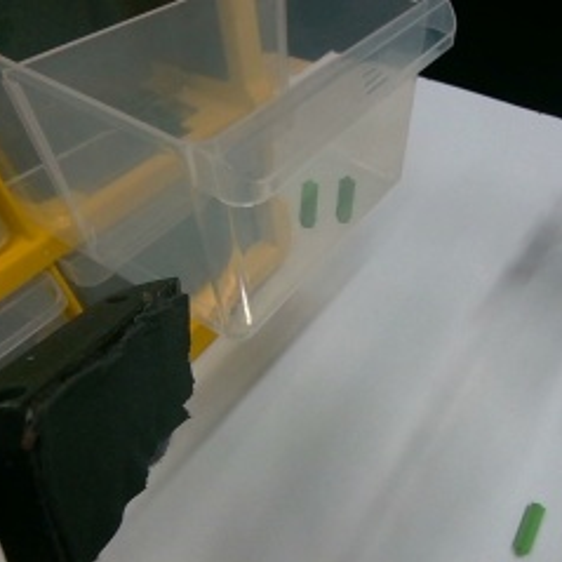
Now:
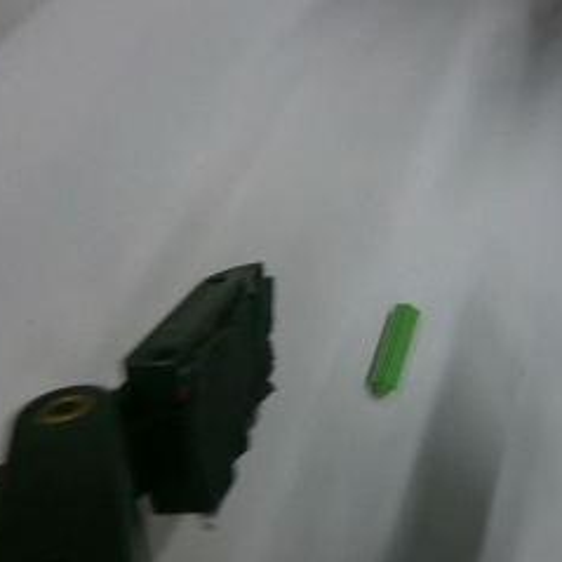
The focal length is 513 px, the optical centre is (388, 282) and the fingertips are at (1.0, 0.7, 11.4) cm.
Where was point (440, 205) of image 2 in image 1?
[561, 442]
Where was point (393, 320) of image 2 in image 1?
[529, 512]
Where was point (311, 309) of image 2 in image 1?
[483, 497]
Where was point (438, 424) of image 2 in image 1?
out of view
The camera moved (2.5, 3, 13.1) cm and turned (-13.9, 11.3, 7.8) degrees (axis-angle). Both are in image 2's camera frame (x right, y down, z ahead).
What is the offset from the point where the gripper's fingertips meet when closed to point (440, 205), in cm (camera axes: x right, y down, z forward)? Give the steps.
Match in image 1: (561, 442)
Lens distortion: small
Corrected for the turn = (561, 442) rotated by (13.9, -11.3, -7.8) degrees = (460, 292)
Disparity in y = 292 - 205 = 87 px
Pixels from centre = 292 - 282 = 10 px
Depth = (focal length * move down - pixels from centre * move ahead) / disparity = (513 * 3 - 10 * 13.1) / 87 = (1539 - 131) / 87 = 1408 / 87 = 16.2 cm
Right of the camera = (x - centre x) * depth / focal length = (440 - 388) * 16.2 / 513 = 1.6 cm
Down from the camera = (y - centre y) * depth / focal length = (205 - 282) * 16.2 / 513 = -2.4 cm
Offset = (right, down, depth) - fingertips = (1.6, -2.4, 16.2) - (1.0, 0.7, 11.4) = (0.6, -3.1, 4.8) cm
Is that point where the fingertips would close? no
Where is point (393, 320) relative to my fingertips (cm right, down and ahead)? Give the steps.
Match in image 1: (529, 512)
Lens distortion: small
Corrected for the turn = (529, 512) rotated by (13.9, -11.3, -7.8) degrees = (437, 357)
Disparity in x = 437 - 393 = 44 px
Pixels from centre = 437 - 388 = 49 px
Depth = (focal length * move right - pixels from centre * move ahead) / disparity = (513 * 2.5 - 49 * 13.1) / 44 = (1282.5 - 641.9) / 44 = 640.6 / 44 = 14.6 cm
Right of the camera = (x - centre x) * depth / focal length = (393 - 388) * 14.6 / 513 = 0.1 cm
Down from the camera = (y - centre y) * depth / focal length = (320 - 282) * 14.6 / 513 = 1.1 cm
Offset = (right, down, depth) - fingertips = (0.1, 1.1, 14.6) - (1.0, 0.7, 11.4) = (-0.9, 0.4, 3.2) cm
Is that point where the fingertips would close? no
